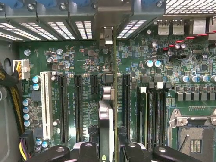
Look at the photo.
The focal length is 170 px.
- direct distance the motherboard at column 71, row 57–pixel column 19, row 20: 10.6 centimetres
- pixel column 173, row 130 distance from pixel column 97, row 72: 12.9 centimetres
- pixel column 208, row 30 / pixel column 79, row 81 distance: 16.2 centimetres
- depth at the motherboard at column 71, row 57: 21.6 centimetres
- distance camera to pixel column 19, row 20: 11.2 centimetres
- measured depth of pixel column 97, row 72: 22.0 centimetres
